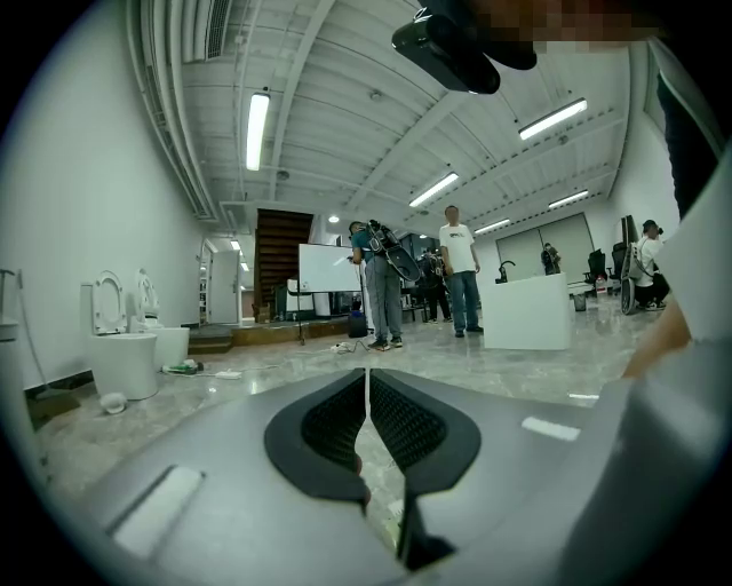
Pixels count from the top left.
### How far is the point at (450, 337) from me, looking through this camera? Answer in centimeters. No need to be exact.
204

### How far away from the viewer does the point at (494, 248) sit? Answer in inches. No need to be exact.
204

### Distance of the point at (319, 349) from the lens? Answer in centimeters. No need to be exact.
206

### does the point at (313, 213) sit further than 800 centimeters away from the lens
no

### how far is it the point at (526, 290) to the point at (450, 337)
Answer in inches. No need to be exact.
46

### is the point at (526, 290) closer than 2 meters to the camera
yes

